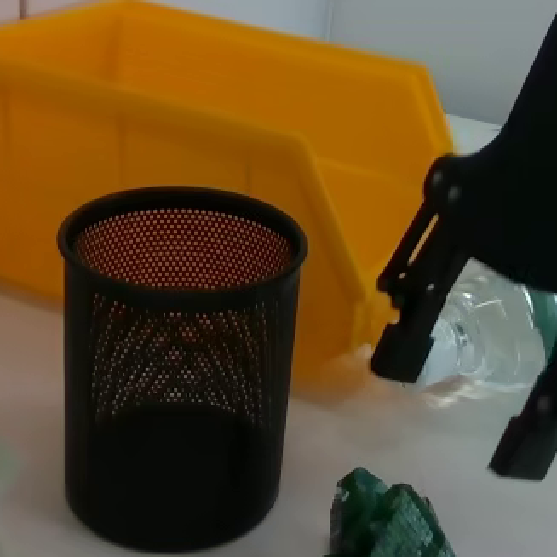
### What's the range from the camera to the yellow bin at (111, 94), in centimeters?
42.8 cm

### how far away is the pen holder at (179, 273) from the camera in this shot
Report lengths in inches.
15.4 in

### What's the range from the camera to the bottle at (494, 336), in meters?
0.450 m

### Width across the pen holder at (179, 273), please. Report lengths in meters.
0.075 m

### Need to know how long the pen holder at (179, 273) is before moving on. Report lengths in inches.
5.1 in

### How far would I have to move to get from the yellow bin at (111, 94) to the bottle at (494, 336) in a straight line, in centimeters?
19.1 cm

